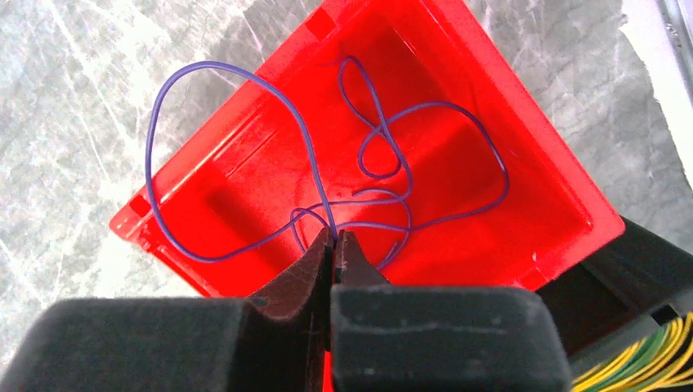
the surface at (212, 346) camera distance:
31 mm.
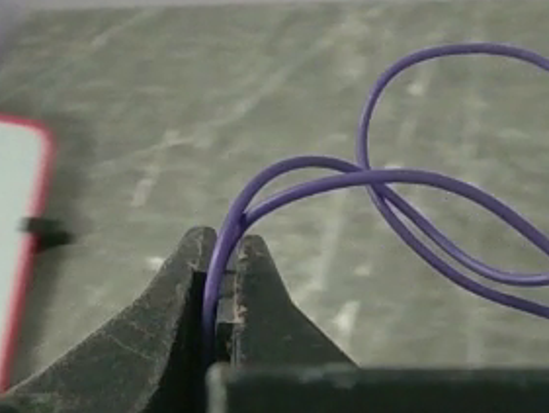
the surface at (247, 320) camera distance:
101 mm.
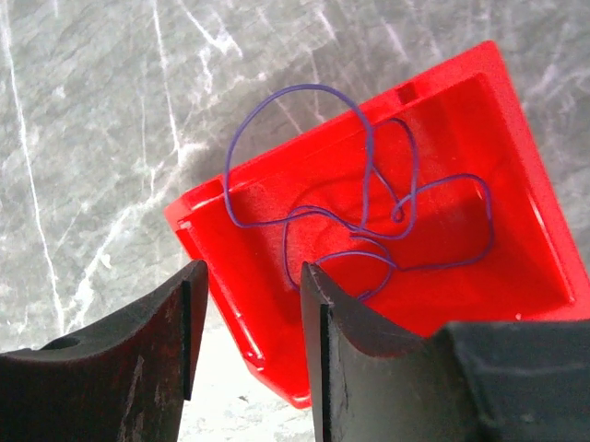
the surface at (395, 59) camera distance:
228 mm.
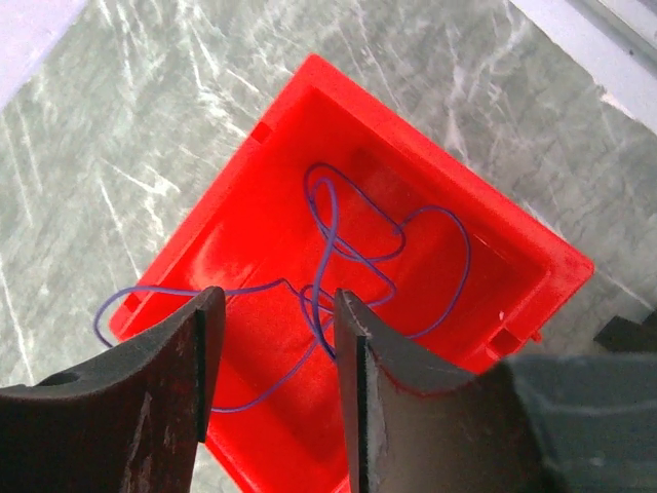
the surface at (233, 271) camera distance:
230 mm.
